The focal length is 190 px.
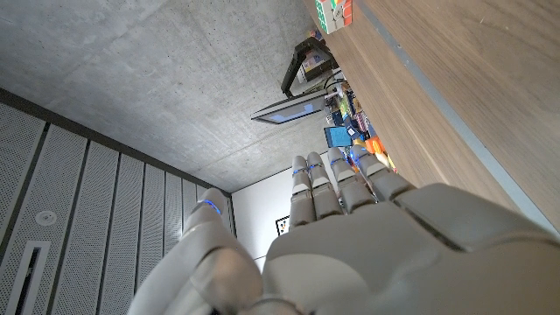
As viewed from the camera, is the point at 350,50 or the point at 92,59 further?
the point at 92,59

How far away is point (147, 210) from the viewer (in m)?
1.580

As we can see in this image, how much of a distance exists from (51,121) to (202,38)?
105.4 centimetres

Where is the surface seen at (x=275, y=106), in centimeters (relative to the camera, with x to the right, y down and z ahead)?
(-2.7, -26.7, 92.3)

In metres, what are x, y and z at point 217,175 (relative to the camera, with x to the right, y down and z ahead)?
(-0.766, 0.091, 2.339)

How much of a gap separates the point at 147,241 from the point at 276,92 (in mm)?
1462

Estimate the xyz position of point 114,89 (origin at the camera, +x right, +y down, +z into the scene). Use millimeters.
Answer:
(-1015, -434, 1180)

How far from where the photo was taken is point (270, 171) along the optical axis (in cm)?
261.5

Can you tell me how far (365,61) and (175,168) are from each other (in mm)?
2039

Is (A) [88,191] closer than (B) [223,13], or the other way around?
(B) [223,13]

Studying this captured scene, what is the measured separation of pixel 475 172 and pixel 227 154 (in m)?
1.971

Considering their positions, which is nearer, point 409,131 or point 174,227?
point 409,131

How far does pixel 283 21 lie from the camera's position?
1.109 meters

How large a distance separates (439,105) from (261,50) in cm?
118.5

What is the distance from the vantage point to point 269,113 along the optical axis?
940 millimetres

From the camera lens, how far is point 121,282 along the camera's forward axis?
49.35 inches

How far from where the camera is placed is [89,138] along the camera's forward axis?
1.354m

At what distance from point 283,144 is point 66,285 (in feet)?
5.955

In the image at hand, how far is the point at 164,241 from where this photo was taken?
1.628 metres

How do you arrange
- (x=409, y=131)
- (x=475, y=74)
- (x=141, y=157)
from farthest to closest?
(x=141, y=157), (x=409, y=131), (x=475, y=74)

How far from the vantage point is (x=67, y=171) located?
1.180m

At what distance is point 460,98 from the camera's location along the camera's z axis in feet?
0.698

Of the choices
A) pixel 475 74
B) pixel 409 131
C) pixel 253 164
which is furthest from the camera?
pixel 253 164
